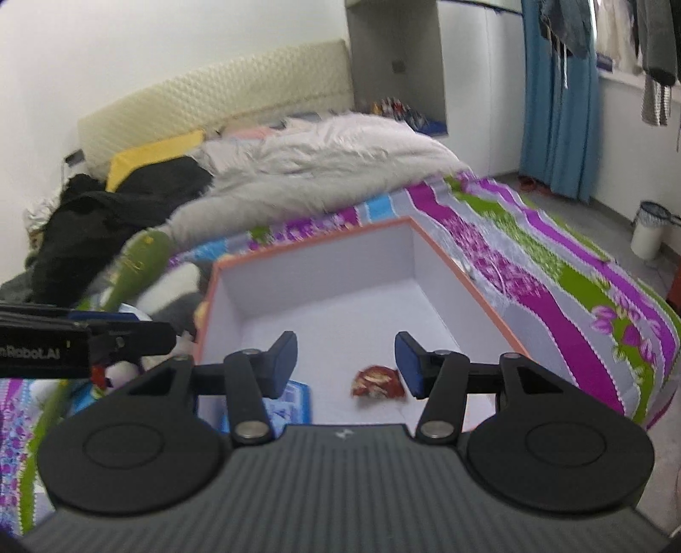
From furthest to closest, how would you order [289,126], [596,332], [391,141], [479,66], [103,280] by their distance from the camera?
[479,66]
[289,126]
[391,141]
[103,280]
[596,332]

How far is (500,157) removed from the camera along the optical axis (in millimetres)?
1961

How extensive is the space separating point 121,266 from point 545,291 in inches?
27.54

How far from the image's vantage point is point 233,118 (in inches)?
66.07

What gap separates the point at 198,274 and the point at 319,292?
0.199m

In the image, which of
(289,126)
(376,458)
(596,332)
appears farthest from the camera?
(289,126)

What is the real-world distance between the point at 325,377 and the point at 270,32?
1.977 m

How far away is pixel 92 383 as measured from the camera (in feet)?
1.281

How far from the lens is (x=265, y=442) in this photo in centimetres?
5.4

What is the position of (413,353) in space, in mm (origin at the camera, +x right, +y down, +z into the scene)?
(23, 31, 103)

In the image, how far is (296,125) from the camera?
1255 millimetres

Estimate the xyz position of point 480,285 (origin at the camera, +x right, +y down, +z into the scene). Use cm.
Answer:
(22.0, 3.7, 48.6)

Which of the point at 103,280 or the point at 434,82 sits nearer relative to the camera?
the point at 103,280

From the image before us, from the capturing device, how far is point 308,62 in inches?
64.90

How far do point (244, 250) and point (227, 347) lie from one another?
32.0cm

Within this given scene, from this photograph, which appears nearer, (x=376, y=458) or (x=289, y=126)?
(x=376, y=458)

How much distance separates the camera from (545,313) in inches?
15.53

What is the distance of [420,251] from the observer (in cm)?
46.2

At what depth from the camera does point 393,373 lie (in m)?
0.351

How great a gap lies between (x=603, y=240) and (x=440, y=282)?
5.567 ft

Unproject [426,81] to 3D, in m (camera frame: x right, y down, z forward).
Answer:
(0.500, -1.137, 1.694)

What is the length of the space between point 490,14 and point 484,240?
5.874ft

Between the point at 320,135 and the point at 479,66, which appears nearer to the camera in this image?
the point at 320,135
